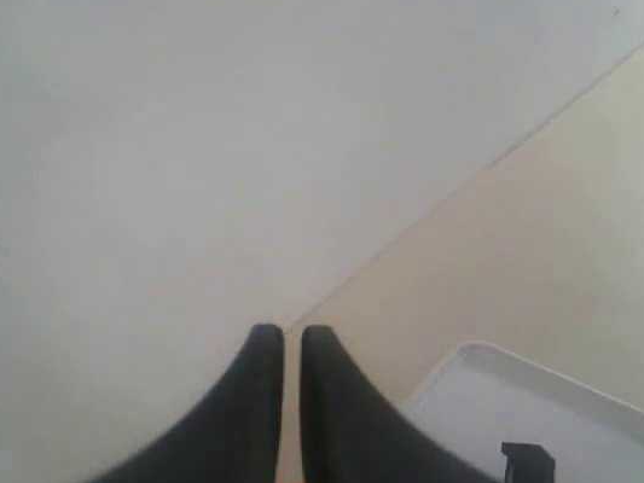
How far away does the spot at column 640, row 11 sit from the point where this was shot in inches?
40.6 inches
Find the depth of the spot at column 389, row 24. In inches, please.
24.4 inches
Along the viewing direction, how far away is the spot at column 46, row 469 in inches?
19.7 inches
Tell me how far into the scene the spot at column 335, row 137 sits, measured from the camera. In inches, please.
24.3 inches
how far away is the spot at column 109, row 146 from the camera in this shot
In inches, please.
17.8 inches
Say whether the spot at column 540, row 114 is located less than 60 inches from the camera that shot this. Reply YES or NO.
YES
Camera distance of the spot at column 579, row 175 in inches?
34.0 inches
